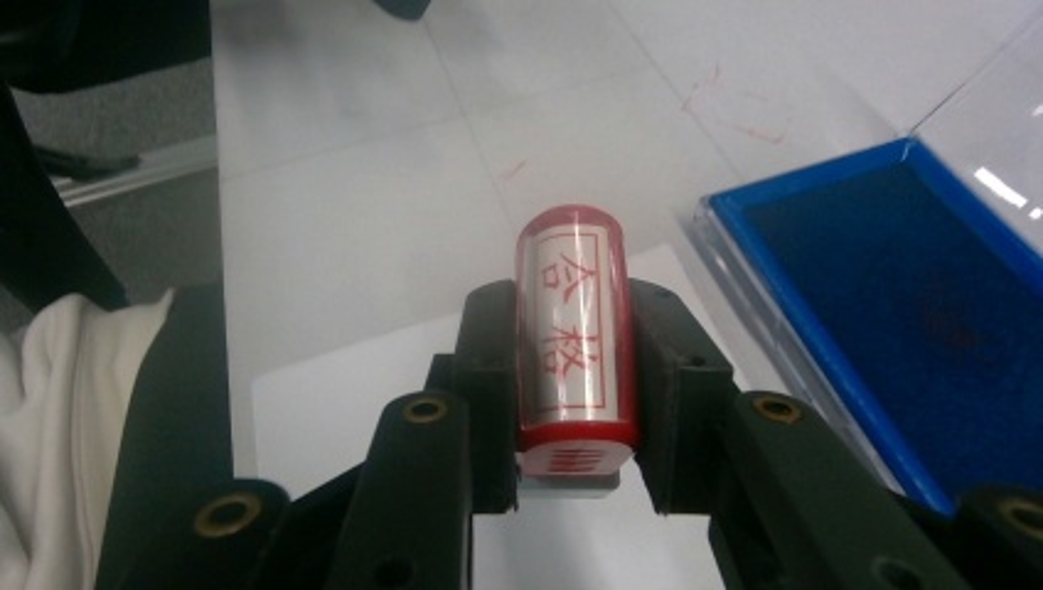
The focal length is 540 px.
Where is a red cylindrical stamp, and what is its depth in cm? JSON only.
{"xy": [576, 404], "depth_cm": 8.2}
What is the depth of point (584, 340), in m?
0.09
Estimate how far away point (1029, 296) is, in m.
0.16
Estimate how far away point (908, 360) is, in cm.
15.3
